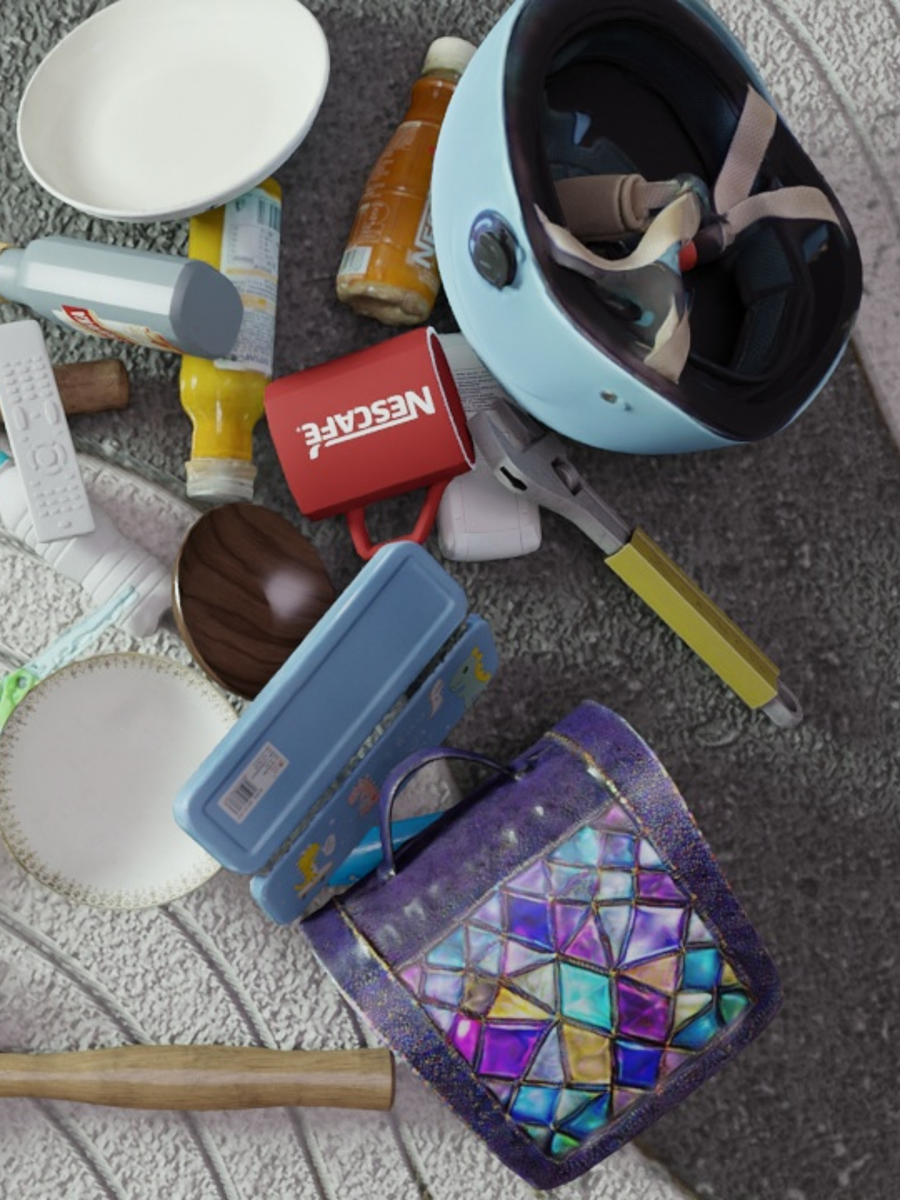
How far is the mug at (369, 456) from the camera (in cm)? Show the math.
Edges: (353, 352), (422, 543)
True span ≈ 11.5 cm
Apparent span = √((422 − 353)² + (543 − 352)²) = 203 px
Focal length ≈ 1530 px
Distance = focal length × true span / apparent span = 1530 × 11.5 / 203 = 86.7 cm
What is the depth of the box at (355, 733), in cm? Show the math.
Edges: (457, 583), (227, 871)
True span ≈ 20.4 cm
Apparent span = √((457 − 227)² + (871 − 583)²) = 369 px
Distance = focal length × true span / apparent span = 1530 × 20.4 / 369 = 84.6 cm
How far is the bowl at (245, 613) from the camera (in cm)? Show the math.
Edges: (297, 526), (190, 653)
True span ≈ 9.5 cm
Apparent span = √((297 − 190)² + (653 − 526)²) = 166 px
Distance = focal length × true span / apparent span = 1530 × 9.5 / 166 = 87.6 cm
